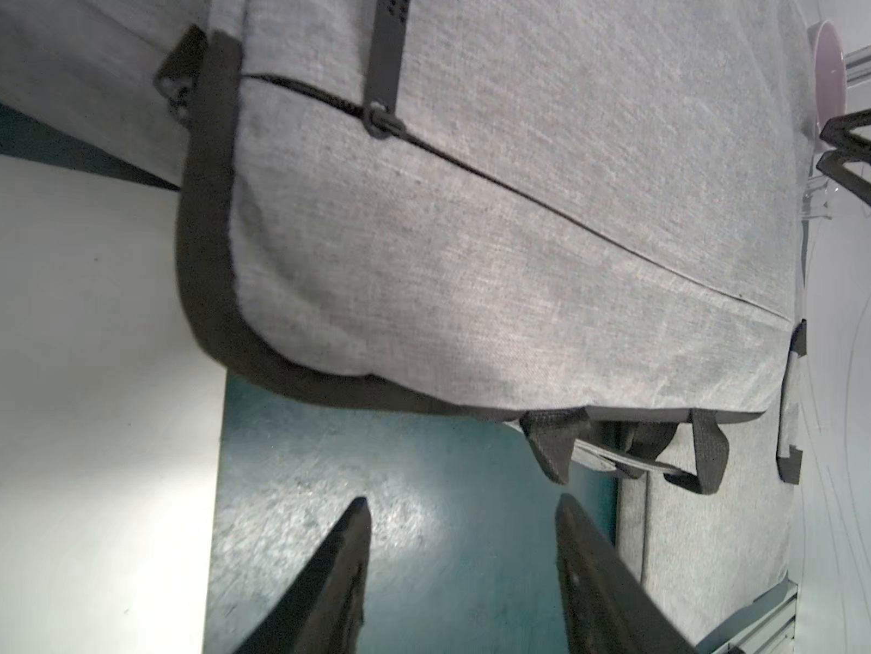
Measured at the fingertips, my distance to the fabric at (x=408, y=276) is 6.3cm.
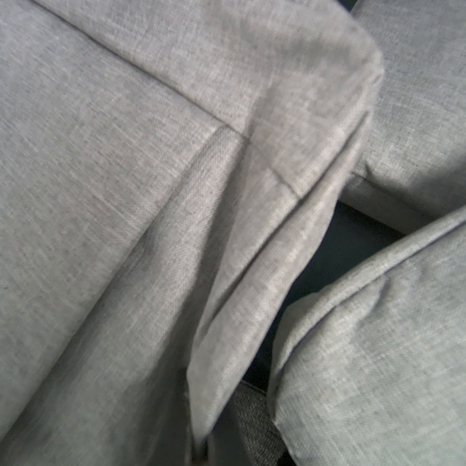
Measured at the fingertips, my distance to the fabric at (x=429, y=379) is 7.0cm.
